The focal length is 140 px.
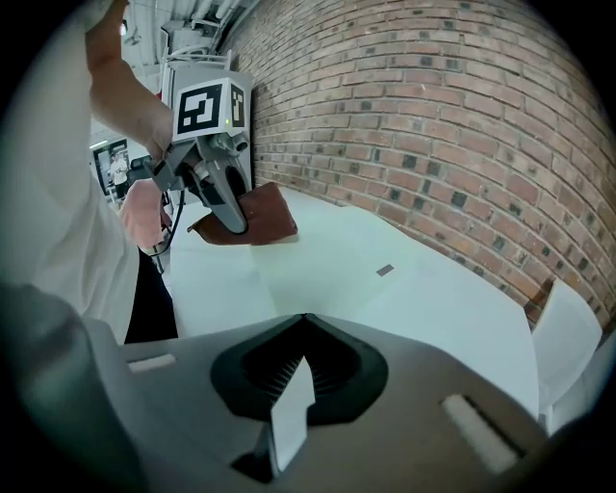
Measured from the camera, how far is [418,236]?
42.2cm

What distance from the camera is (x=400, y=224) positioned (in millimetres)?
456

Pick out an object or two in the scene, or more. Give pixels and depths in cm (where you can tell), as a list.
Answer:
- cloth (258, 220): 19.6 cm
- board (318, 266)

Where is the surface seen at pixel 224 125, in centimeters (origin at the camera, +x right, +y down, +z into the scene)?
(-8.2, -11.9, 11.0)

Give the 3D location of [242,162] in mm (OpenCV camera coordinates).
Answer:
(-446, -564, 878)

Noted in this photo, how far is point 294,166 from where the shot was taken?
731 mm

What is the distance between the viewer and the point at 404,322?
184 mm

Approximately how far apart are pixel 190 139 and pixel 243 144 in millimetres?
80

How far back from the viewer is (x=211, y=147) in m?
0.131

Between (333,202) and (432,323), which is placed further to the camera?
(333,202)

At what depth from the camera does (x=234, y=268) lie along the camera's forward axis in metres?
0.259

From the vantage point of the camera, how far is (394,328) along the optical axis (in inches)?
6.94

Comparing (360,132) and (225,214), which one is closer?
(225,214)

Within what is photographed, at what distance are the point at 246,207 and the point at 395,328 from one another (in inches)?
10.87

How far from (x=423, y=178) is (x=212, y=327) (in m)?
0.608

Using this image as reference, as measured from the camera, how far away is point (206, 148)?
0.412ft

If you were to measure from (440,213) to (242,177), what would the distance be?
1.740 feet

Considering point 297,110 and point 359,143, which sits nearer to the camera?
point 359,143
